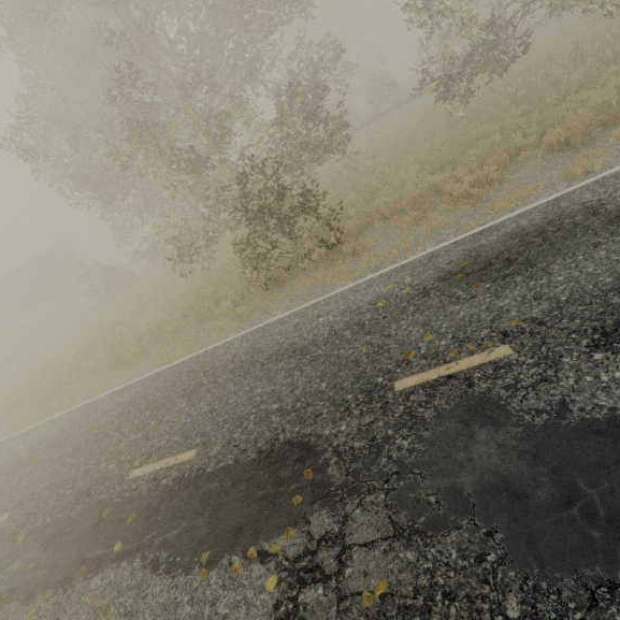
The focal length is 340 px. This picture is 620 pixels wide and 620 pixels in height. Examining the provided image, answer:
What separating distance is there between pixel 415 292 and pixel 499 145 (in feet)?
23.8

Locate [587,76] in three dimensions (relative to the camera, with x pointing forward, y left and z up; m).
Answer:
(10.84, -8.95, 7.54)

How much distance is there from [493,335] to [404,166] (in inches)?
438

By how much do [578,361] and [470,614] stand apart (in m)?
2.68

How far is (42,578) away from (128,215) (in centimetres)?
1911

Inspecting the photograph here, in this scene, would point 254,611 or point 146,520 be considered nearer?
point 254,611

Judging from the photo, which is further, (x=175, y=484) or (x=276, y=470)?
(x=175, y=484)

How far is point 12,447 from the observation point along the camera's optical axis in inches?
424

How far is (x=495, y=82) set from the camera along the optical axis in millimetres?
17660

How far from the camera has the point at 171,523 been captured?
4932 mm

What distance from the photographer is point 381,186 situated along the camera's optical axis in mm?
13283

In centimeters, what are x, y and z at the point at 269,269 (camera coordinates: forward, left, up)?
(1019, 121, 123)

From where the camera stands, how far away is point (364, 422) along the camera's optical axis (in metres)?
4.58

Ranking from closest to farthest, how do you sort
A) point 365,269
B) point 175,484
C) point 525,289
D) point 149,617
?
point 149,617 → point 525,289 → point 175,484 → point 365,269

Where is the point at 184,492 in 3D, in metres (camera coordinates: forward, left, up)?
(5.28, 1.90, -2.75)

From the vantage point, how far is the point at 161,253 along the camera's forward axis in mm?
20494

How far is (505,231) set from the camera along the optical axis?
6.52m

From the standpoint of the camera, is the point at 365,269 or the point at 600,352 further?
the point at 365,269

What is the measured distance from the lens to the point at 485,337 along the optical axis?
15.3ft

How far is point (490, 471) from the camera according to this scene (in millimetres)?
3371

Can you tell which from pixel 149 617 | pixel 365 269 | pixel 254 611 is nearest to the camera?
pixel 254 611

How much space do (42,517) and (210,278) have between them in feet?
32.8
